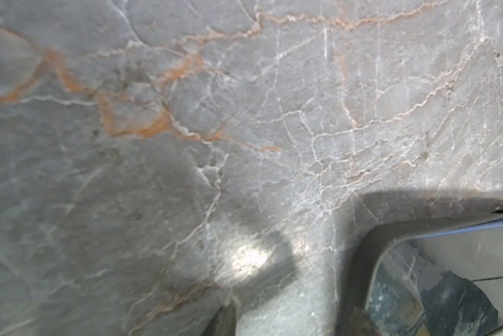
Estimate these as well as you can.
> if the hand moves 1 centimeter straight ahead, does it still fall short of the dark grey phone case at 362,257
yes
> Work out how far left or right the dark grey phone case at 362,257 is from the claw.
right: 1.2 inches
